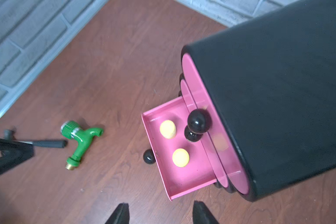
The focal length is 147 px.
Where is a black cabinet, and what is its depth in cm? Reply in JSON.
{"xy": [288, 90], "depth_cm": 15.2}
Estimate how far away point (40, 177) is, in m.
0.33
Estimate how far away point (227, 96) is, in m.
0.16
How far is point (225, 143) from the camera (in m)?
0.16
